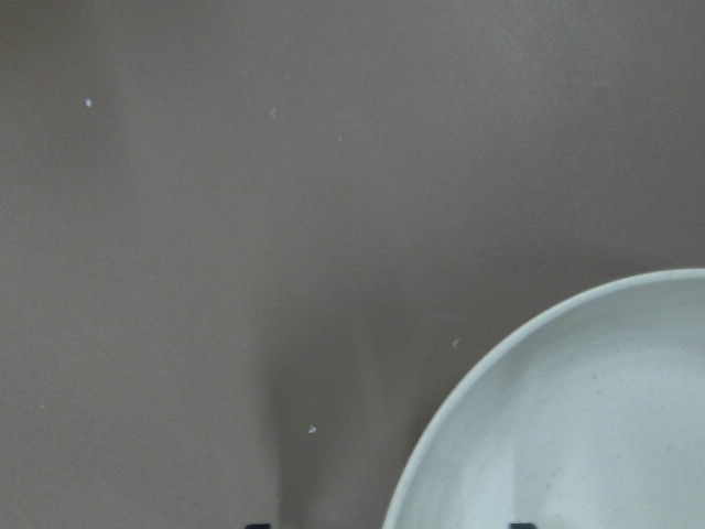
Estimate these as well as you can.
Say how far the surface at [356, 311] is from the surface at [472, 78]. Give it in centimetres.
9 centimeters
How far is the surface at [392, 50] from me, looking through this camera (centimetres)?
18 centimeters
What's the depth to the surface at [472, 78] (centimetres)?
18 centimeters
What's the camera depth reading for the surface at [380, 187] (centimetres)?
17 centimeters
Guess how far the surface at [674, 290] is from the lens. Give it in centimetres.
16 centimeters
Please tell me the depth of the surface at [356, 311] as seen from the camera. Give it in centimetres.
17 centimeters
